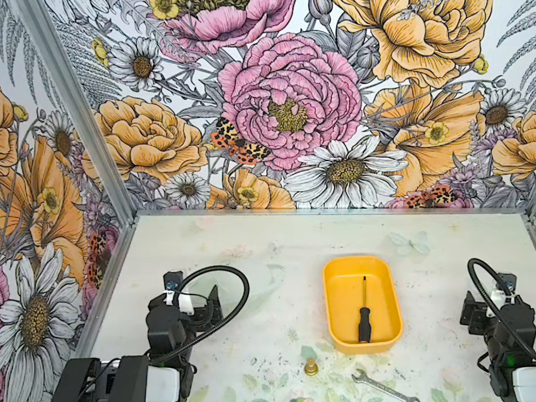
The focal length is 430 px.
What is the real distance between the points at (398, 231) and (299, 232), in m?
0.278
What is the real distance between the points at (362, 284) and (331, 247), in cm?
14.8
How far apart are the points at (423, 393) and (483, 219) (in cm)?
58.1
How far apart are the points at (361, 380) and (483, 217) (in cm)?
63.4
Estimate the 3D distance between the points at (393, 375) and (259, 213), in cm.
61.7
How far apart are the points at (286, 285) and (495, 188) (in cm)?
66.3
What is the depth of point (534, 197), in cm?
124.4
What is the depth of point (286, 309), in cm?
103.5
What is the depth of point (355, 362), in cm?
94.2
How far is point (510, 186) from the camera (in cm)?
122.0
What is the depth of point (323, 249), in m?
1.159
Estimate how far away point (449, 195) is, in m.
1.247
